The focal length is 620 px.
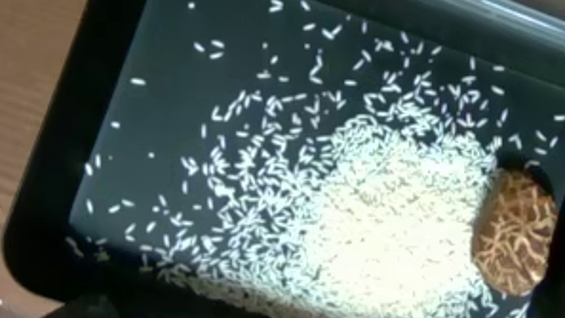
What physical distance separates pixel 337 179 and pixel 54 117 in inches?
5.57

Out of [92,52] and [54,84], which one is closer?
[92,52]

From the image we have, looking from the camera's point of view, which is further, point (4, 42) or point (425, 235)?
point (4, 42)

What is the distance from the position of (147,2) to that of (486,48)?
18.1 centimetres

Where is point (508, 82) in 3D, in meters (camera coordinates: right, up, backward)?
(0.123, 0.041, -0.320)

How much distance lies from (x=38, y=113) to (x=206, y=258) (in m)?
0.115

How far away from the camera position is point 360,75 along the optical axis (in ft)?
1.083

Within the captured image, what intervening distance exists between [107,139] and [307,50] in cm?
11.4

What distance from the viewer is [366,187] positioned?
0.333 meters

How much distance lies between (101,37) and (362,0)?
5.19 inches

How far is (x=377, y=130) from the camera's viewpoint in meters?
0.330

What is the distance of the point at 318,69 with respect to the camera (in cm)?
33.3

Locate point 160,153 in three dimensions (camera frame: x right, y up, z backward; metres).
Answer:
(-0.061, 0.004, -0.346)

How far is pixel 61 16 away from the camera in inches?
13.78

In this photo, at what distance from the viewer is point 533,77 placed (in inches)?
12.51

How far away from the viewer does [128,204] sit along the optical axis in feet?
1.145

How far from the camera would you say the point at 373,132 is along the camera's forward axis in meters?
0.331

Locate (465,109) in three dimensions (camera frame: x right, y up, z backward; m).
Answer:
(0.099, 0.026, -0.324)

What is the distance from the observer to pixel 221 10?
33.7 cm

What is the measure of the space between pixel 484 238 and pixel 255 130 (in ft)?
0.435
